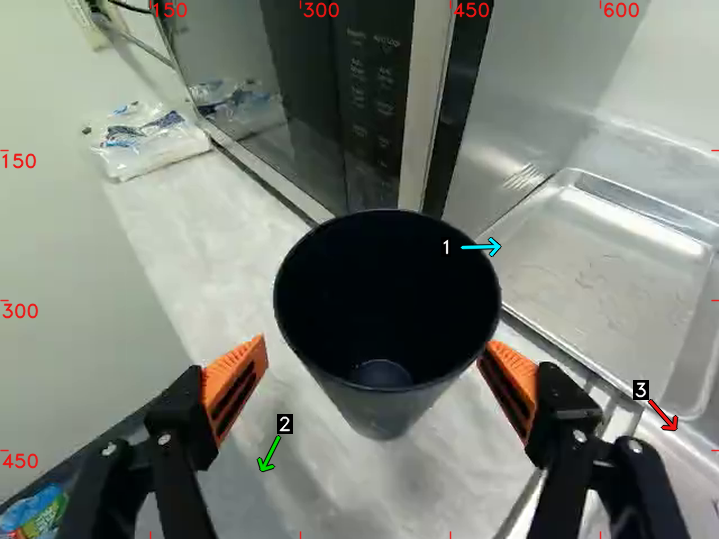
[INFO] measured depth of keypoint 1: 34.6 centimetres
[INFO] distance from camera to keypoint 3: 22.1 centimetres
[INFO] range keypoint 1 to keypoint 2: 34.6 centimetres
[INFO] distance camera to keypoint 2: 21.5 centimetres
